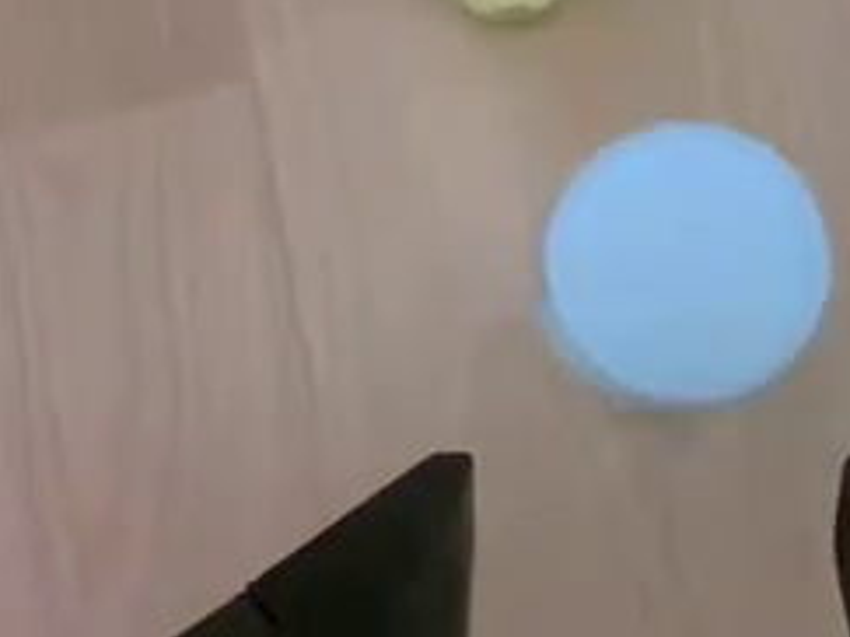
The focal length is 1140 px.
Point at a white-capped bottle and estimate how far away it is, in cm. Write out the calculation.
Position in the image: (683, 264)
Edges: (543, 262), (830, 262)
Apparent span = 830 - 543 = 287 px
Actual span ≈ 2.6 cm
Depth = focal length * actual span / apparent span = 1140 * 2.6 / 287 = 10.3 cm
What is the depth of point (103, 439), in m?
0.168
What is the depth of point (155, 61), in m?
0.174
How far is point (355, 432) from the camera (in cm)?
16.6
